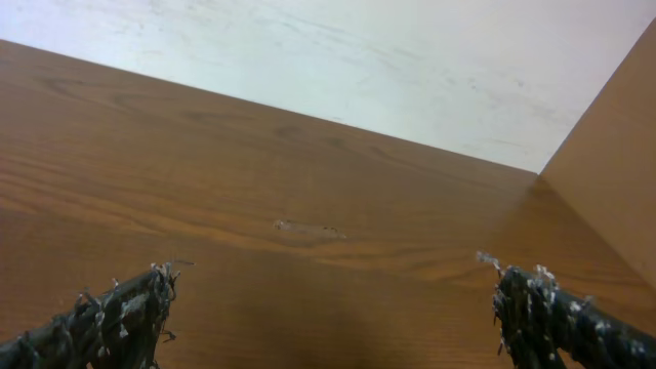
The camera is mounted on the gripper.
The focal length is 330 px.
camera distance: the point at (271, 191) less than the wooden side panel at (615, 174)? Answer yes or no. yes
